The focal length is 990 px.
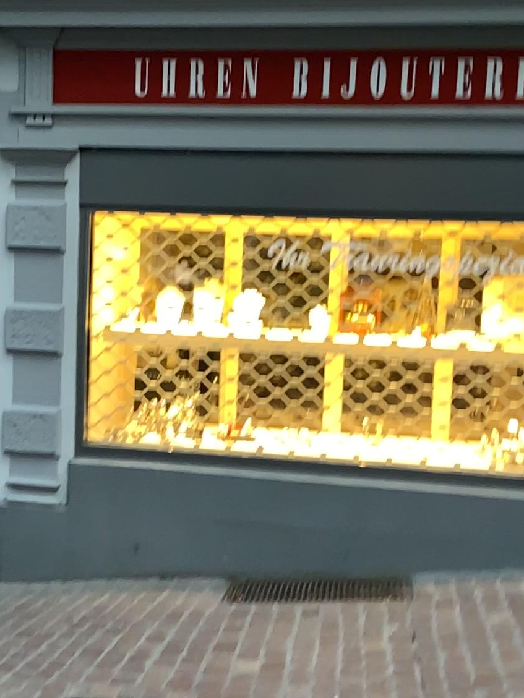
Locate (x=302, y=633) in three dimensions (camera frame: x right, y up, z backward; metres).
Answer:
(0.16, -1.18, -4.15)

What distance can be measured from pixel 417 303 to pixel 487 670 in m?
1.83

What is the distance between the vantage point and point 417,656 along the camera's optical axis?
12.6 feet

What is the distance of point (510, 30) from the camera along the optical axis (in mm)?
4522

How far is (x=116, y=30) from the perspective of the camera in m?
4.79

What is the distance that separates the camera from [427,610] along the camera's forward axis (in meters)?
4.26

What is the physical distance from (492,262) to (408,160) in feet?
2.10

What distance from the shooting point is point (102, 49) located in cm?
490

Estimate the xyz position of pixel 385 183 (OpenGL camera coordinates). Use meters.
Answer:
(0.60, 0.81, -4.86)

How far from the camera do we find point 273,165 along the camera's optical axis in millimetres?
4912

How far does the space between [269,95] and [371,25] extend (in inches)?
23.2

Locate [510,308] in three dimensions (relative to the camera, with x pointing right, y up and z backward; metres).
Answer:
(1.20, 0.20, -4.87)

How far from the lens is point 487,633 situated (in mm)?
4052

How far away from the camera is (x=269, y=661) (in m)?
3.93

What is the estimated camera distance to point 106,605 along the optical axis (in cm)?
470

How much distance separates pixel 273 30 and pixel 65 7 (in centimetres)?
104
